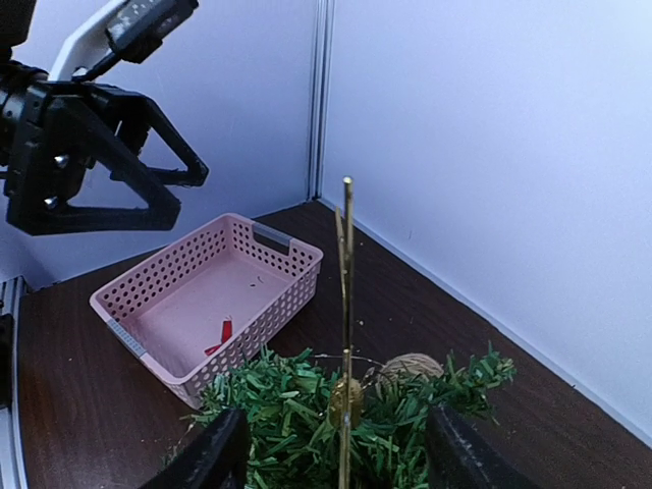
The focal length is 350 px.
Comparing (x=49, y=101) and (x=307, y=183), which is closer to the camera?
(x=49, y=101)

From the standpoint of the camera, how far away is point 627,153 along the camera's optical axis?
31.6 centimetres

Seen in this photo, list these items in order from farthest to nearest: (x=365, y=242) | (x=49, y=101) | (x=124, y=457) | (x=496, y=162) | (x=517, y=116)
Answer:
(x=365, y=242) → (x=496, y=162) → (x=517, y=116) → (x=124, y=457) → (x=49, y=101)

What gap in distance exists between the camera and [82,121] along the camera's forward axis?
4.46 inches

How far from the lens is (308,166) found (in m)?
0.848

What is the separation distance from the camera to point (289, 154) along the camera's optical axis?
79.7cm

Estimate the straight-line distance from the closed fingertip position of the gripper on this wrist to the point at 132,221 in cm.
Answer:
12.7

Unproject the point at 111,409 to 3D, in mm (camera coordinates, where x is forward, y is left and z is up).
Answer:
(344, 280, -212)

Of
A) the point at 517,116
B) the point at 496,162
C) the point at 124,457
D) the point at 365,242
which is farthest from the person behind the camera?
the point at 365,242

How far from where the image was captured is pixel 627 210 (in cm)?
33.5

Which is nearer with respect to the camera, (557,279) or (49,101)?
(49,101)

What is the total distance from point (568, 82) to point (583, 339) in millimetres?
379

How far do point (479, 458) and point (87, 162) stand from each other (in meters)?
0.191

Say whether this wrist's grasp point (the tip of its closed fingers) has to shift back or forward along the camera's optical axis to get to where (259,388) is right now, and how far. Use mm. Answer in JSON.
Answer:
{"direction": "forward", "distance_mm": 33}

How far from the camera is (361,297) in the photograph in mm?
563

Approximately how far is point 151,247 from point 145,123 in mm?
522

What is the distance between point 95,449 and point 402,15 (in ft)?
2.640

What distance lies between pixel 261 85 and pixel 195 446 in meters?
0.713

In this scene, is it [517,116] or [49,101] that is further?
[517,116]

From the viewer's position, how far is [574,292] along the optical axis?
0.426 metres

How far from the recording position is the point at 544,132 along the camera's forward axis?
15.95 inches

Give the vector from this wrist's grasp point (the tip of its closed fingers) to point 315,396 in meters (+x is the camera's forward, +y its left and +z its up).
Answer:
(0.026, 0.007, -0.002)

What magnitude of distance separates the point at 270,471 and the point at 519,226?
498 millimetres

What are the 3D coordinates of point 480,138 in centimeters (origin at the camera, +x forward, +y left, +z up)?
(49.4, -23.5, 16.4)

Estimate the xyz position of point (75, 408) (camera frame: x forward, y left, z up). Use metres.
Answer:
(0.330, 0.334, -0.217)

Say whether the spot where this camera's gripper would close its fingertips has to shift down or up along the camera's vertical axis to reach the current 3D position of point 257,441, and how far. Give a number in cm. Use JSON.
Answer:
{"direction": "down", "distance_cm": 2.1}

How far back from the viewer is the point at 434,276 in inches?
25.20
